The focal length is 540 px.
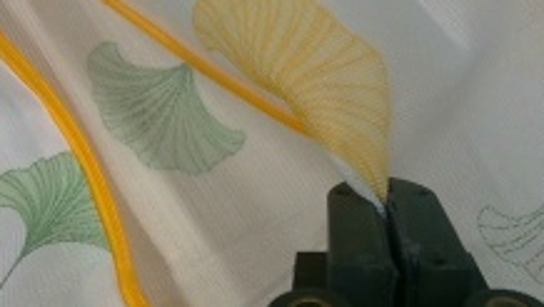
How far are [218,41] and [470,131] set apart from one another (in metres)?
0.08

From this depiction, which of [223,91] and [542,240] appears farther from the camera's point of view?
[223,91]

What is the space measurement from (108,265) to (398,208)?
91mm

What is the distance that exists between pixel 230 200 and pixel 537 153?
0.09 m

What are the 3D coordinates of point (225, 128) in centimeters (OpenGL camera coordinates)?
(-1.3, 0.7, -16.2)

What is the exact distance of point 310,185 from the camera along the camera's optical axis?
0.507 feet

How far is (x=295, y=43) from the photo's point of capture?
163mm

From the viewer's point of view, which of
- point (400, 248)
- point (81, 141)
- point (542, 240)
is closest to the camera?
point (400, 248)

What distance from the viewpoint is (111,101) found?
168mm

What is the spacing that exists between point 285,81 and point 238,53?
0.74 inches

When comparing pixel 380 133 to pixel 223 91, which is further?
pixel 223 91

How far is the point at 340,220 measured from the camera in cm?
9.3

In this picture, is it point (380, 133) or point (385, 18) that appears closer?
point (380, 133)

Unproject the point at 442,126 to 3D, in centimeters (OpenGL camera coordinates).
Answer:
(5.1, 0.8, -15.8)

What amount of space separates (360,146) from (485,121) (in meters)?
0.05

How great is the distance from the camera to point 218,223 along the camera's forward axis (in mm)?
153

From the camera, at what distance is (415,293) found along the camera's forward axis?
0.247ft

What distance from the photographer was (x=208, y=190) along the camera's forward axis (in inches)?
6.15

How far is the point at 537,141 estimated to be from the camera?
6.05 inches

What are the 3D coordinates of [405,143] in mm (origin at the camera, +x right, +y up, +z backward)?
(39, 3, -156)

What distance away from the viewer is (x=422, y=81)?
0.16 metres

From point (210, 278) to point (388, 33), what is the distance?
0.298 feet

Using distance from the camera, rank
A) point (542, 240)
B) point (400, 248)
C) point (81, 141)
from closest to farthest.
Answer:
point (400, 248) → point (542, 240) → point (81, 141)
